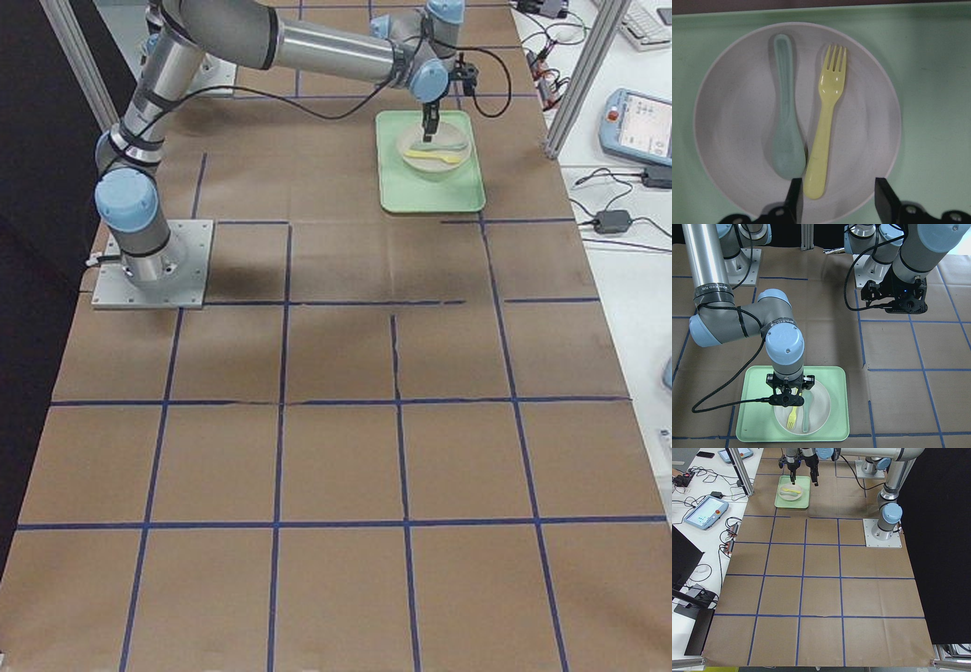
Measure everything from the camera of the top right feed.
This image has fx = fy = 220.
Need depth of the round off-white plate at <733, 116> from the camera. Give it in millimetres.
224 mm

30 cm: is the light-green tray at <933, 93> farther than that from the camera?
no

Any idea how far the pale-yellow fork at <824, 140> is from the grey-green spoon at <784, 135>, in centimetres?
4.0 cm

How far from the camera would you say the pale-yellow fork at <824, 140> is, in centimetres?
21.8 cm

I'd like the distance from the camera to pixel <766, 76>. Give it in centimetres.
22.1 cm

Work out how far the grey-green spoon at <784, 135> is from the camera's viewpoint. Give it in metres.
0.217 m

